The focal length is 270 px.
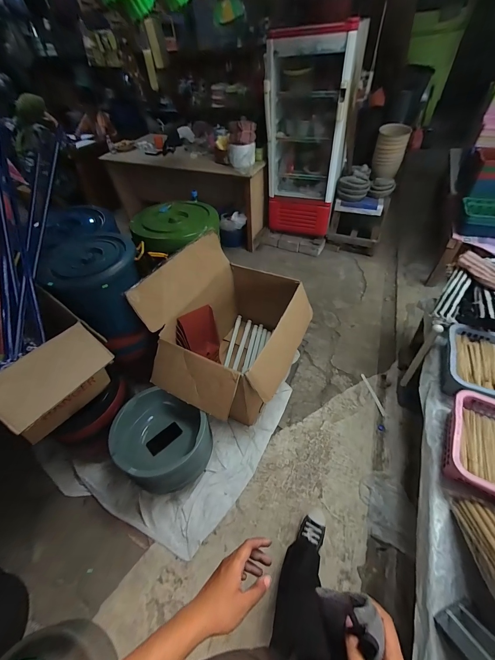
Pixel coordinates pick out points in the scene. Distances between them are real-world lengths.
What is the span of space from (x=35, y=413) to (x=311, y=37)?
2.248 metres

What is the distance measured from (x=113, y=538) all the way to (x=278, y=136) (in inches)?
101.15

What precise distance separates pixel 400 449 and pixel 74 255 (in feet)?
6.014

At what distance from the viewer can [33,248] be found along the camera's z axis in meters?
1.032

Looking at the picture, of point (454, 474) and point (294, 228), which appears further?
point (294, 228)

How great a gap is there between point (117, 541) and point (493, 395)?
1.548m

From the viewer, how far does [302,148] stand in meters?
2.053

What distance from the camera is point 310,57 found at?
159.3 cm

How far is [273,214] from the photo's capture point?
2.336m

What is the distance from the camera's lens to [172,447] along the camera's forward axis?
3.859 ft

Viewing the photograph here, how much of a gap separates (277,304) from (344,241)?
1.155 m

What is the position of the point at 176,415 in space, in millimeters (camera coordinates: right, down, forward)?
(-323, 393, 1216)

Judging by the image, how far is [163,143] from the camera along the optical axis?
7.715 ft

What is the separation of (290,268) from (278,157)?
33.45 inches

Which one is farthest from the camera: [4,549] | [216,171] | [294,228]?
[294,228]

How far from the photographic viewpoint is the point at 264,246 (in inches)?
95.93

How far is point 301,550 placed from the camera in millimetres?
977

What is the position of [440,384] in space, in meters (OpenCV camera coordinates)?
(0.810, 0.230, 1.113)

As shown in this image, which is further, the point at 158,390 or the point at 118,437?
the point at 158,390

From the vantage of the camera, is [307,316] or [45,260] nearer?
[45,260]

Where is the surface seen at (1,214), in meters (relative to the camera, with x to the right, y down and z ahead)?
(-0.858, -0.403, 0.928)

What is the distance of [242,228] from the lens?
2.259 metres

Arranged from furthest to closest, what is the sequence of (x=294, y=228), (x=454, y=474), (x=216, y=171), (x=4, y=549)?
(x=294, y=228), (x=216, y=171), (x=4, y=549), (x=454, y=474)
